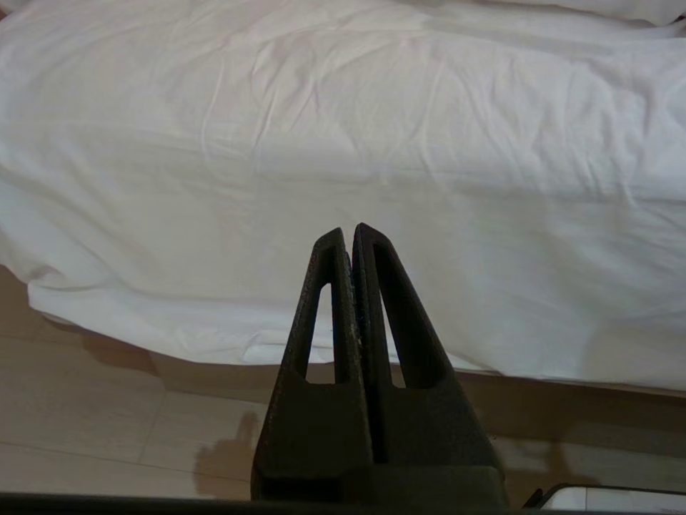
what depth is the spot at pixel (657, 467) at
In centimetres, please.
Depth: 74.2cm.
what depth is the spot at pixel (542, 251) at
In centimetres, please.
Depth: 41.1cm.
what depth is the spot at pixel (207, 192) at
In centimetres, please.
Depth: 41.4cm.
